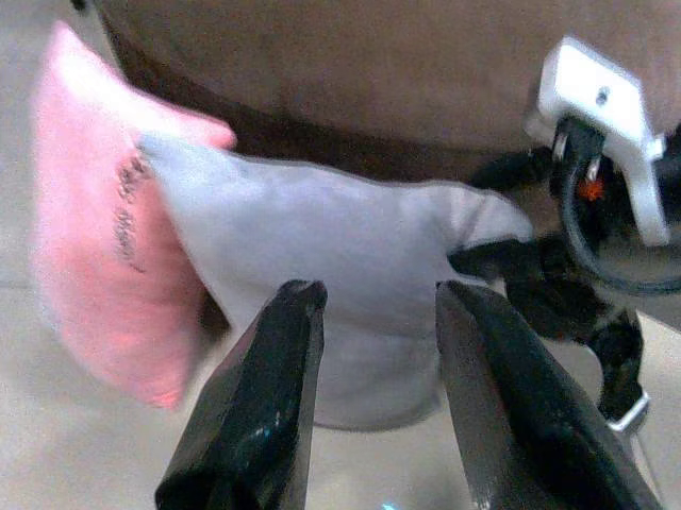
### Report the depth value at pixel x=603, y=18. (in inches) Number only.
13.7

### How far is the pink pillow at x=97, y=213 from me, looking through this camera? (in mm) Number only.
391

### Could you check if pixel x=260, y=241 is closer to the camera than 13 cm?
No

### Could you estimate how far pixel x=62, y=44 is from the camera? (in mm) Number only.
427

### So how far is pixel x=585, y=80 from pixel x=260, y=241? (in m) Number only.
0.200

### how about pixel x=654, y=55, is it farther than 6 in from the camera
Yes

